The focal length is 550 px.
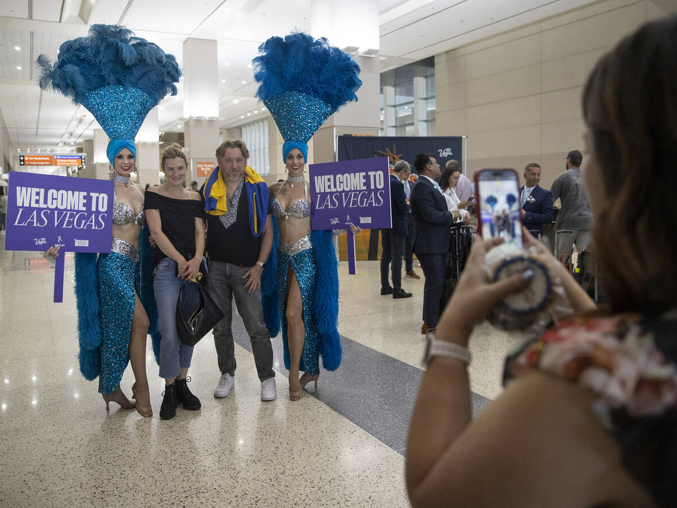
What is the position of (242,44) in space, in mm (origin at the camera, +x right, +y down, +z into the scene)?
(-2478, -5376, 14038)

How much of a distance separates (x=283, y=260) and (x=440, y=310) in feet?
5.93

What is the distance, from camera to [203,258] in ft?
10.7

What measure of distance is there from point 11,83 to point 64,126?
1047 cm

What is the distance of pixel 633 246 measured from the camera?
599 millimetres

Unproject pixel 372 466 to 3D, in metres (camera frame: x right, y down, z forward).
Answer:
(0.15, 0.95, 2.43)

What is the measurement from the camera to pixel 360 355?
4.11 meters

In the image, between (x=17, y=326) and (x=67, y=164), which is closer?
(x=17, y=326)

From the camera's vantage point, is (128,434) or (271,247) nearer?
(128,434)

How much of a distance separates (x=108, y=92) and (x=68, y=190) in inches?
23.5

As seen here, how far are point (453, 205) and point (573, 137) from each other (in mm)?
7732

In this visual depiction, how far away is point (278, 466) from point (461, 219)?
10.3 ft

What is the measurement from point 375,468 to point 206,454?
812mm

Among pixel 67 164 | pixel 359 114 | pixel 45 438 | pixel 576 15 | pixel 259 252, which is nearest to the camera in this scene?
pixel 45 438

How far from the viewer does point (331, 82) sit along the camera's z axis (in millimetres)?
3391

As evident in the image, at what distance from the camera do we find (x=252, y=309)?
333 centimetres

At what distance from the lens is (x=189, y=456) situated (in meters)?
2.57

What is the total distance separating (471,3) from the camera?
10735 millimetres

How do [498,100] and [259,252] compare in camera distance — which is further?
[498,100]

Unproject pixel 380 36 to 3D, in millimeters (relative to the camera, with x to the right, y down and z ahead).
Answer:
(984, -5141, 12888)

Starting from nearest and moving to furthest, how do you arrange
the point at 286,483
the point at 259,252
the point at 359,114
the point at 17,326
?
the point at 286,483 → the point at 259,252 → the point at 17,326 → the point at 359,114

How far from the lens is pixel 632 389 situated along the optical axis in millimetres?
551

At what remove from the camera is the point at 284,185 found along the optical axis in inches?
139
